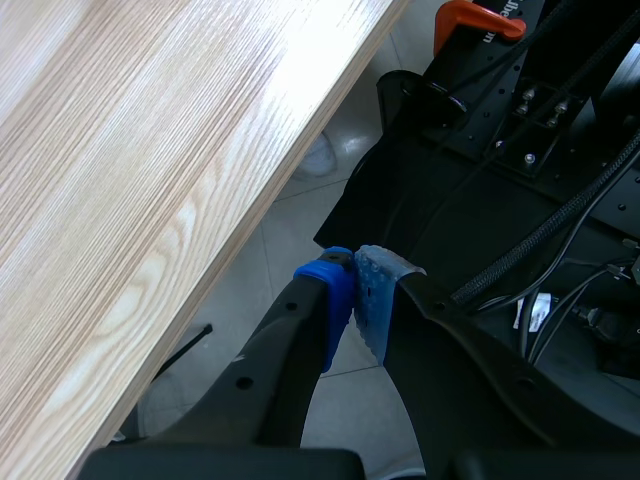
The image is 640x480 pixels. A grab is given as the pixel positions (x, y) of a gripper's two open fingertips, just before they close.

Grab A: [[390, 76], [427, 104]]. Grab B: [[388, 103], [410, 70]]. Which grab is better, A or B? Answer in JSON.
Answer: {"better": "B", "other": "finger_hits_object"}

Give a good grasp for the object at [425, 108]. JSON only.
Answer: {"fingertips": [[397, 117], [428, 69]]}

